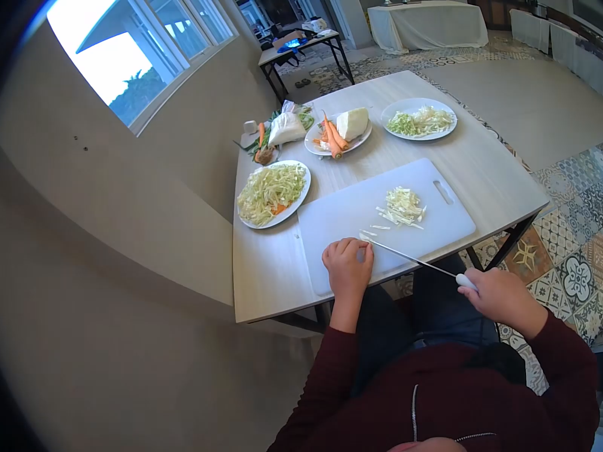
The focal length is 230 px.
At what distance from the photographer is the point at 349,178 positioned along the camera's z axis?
0.566m

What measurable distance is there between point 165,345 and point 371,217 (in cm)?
55.3

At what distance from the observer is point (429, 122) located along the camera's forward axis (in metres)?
0.515

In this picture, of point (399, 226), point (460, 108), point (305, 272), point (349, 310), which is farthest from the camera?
point (460, 108)

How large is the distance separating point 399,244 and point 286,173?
0.343m

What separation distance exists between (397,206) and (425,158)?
0.569 feet

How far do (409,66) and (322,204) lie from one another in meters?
2.702

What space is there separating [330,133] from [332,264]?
16.48 inches

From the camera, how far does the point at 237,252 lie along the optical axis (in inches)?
23.76

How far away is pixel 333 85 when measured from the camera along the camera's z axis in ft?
7.788

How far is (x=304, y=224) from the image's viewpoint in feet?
1.791

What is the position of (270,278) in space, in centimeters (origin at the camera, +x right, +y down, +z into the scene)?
(-7.1, 11.8, 51.6)

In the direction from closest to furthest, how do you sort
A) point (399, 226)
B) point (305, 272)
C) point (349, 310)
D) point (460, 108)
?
point (349, 310) → point (399, 226) → point (305, 272) → point (460, 108)

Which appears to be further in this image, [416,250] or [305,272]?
[305,272]

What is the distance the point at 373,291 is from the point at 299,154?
0.471 m

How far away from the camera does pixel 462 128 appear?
0.489 meters

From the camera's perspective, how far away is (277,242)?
0.558 m

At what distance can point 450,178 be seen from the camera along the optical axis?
440 millimetres

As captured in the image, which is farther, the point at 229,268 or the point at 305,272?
the point at 229,268

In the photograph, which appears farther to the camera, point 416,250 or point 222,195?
point 222,195

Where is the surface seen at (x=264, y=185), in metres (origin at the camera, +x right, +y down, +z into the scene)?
(-0.094, -0.103, 0.579)

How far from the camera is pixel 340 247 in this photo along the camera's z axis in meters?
0.416

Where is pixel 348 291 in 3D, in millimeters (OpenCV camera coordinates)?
(81, 113, 385)
